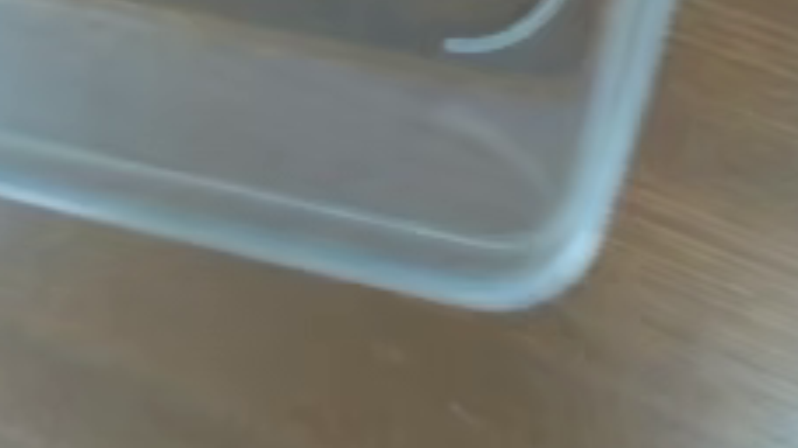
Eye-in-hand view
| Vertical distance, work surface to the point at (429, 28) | 0.000 metres |
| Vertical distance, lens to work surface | 0.273 metres |
